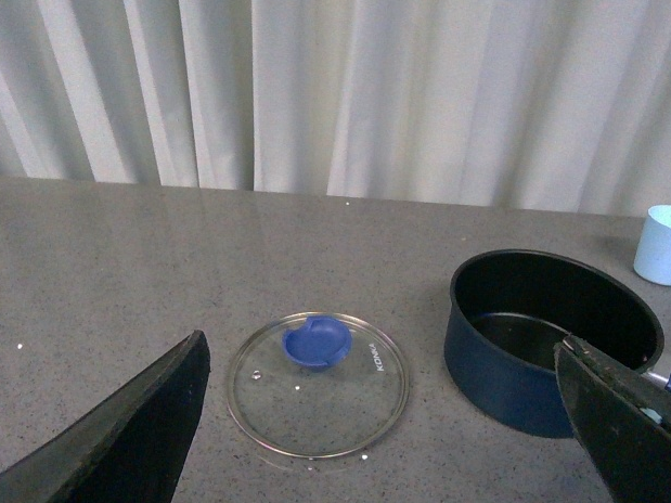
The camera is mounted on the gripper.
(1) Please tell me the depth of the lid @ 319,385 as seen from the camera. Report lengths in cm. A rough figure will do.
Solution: roughly 39 cm
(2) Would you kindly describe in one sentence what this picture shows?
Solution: An open black gripper is above a speckled grey surface with a round silver lid with a blue knob, a dark blue pot and a light blue cup, in front of a white curtain.
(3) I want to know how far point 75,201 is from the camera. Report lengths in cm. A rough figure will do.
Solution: roughly 74 cm
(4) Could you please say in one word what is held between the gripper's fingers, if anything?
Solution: Nothing
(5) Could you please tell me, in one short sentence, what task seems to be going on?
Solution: The gripper seems to be getting ready to pick up the lid, perhaps to put it on the pot.
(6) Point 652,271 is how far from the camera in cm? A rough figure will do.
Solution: roughly 54 cm
